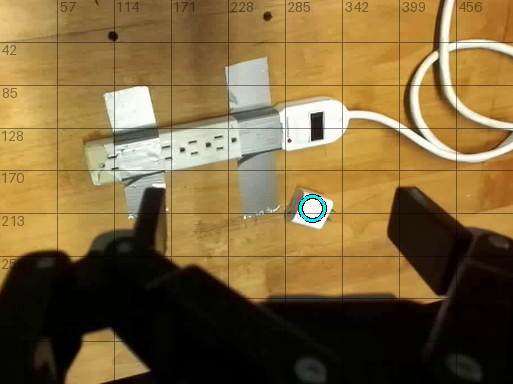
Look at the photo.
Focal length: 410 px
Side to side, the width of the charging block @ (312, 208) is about 0.051 m.
